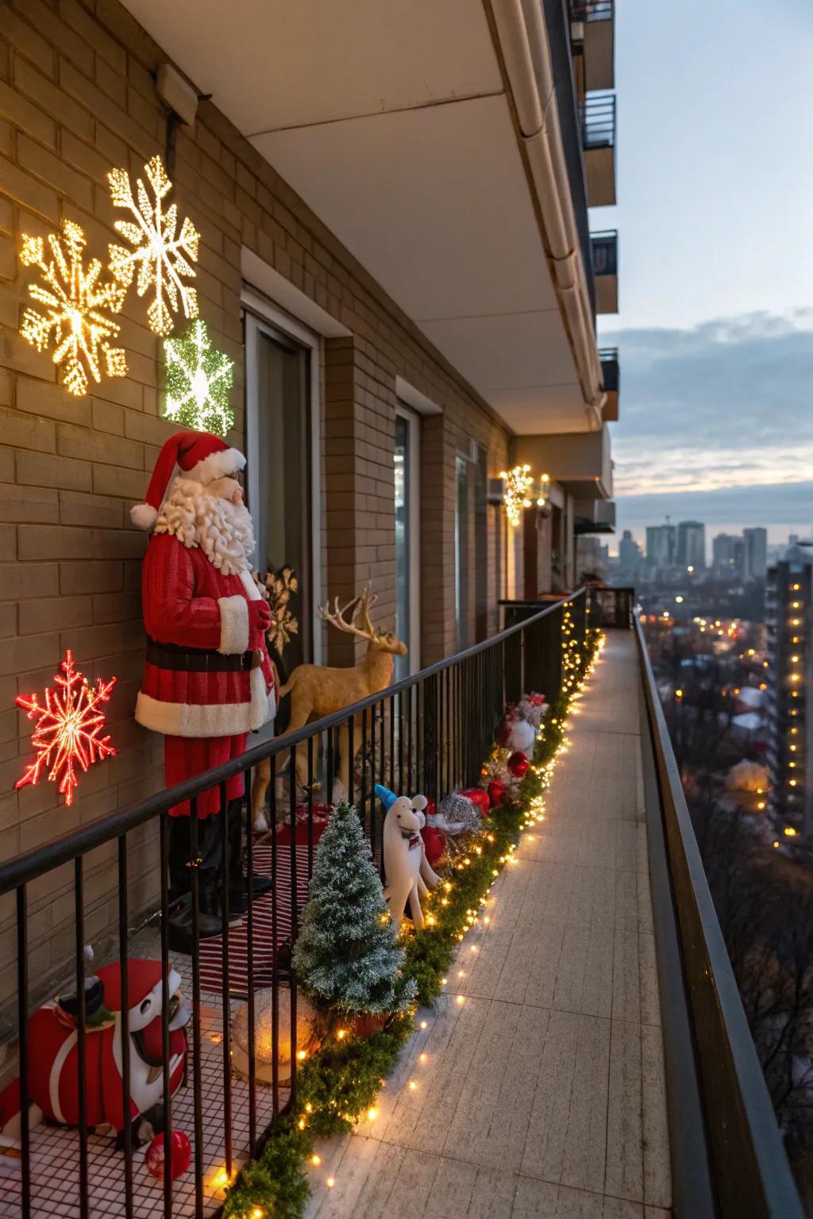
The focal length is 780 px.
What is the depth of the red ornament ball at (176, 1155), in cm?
172.3
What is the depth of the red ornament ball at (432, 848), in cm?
330.3
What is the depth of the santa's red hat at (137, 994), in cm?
185.1
